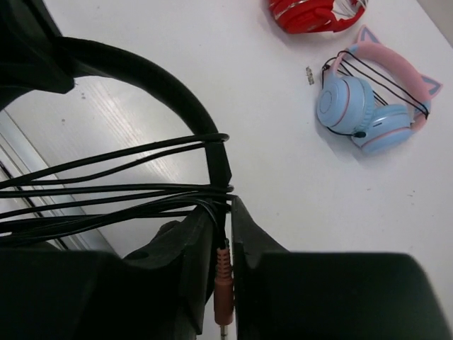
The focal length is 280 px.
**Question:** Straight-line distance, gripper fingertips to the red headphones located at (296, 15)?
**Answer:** 36.0 cm

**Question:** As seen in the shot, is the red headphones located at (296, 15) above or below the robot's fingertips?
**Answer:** above

